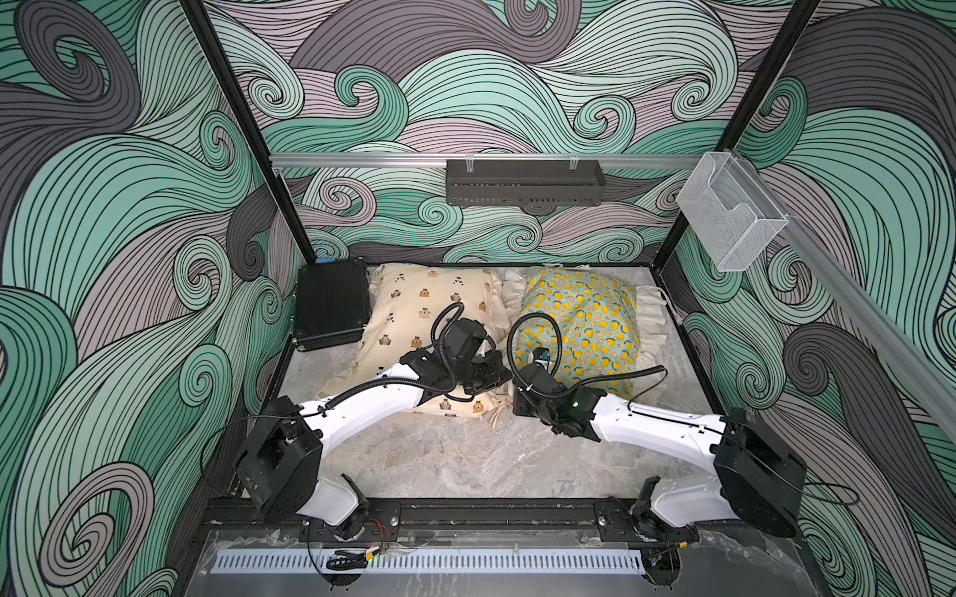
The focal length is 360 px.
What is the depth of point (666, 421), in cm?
50.2
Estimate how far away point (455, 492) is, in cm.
79.2
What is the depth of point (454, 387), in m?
0.592
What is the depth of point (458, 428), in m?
0.883
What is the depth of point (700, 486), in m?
0.544
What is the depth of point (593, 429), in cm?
58.2
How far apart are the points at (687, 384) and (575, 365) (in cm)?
30.2
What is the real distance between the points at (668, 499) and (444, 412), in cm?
48.4
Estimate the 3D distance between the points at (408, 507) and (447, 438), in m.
0.164
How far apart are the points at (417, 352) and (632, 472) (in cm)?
58.0
